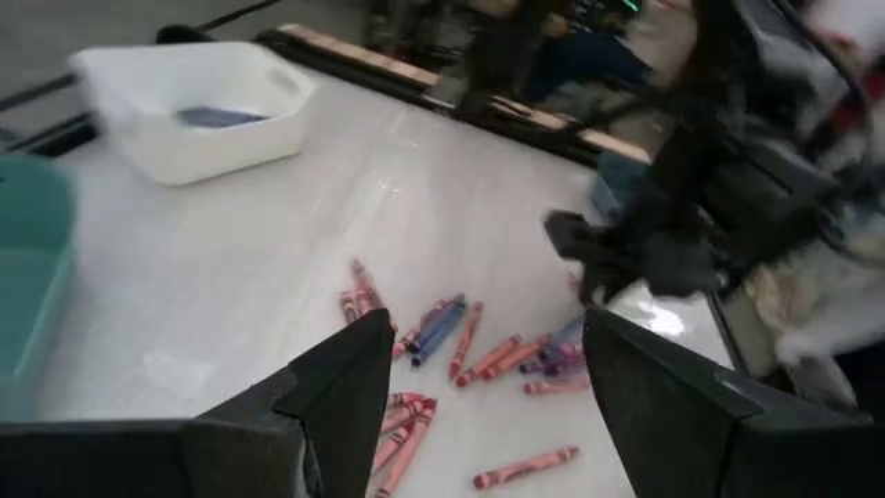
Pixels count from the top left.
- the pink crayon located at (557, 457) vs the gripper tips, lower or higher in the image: Lower
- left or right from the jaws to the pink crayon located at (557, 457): Right
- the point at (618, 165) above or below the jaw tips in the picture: Above
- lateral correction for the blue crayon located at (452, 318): Left 5 mm
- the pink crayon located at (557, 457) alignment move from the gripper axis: Right 74 mm and down 206 mm
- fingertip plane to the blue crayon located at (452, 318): 274 mm
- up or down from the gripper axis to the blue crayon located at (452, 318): Down
